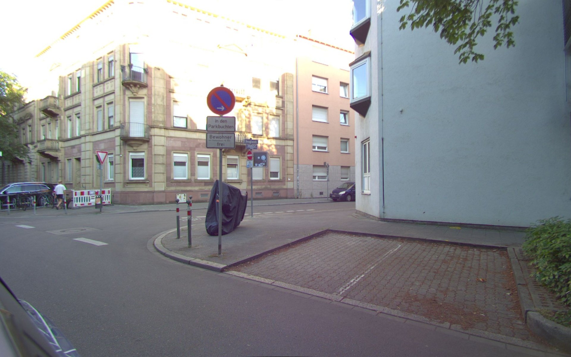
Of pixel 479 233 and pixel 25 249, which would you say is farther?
pixel 479 233

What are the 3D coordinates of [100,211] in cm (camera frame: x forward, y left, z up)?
(1645, 1001, -182)

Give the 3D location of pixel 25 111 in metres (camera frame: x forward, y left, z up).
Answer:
(31.68, 27.35, 6.88)

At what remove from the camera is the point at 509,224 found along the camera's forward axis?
8.00 metres

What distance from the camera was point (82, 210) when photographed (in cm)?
1742

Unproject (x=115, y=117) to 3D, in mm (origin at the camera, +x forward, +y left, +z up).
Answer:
(20224, 11303, 3984)

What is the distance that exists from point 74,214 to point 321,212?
511 inches

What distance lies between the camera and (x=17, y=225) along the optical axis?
11634mm

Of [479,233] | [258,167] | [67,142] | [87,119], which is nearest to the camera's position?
[479,233]

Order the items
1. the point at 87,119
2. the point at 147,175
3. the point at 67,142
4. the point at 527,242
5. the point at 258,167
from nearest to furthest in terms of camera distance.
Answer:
1. the point at 527,242
2. the point at 258,167
3. the point at 147,175
4. the point at 87,119
5. the point at 67,142

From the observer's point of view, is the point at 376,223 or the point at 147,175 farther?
the point at 147,175

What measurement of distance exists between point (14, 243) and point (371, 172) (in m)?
11.1

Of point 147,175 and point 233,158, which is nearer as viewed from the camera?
point 147,175

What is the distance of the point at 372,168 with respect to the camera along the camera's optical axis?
10.9m

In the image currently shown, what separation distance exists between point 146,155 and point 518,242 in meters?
19.6

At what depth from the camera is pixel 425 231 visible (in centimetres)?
807

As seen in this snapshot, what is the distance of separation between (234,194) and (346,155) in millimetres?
22367

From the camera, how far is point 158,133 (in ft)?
65.9

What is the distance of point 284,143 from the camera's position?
25.8 metres

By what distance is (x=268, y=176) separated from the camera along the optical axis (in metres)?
24.8

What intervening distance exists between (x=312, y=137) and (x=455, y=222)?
19.3 meters

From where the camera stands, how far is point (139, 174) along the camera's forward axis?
23573mm

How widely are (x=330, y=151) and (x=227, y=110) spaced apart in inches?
913
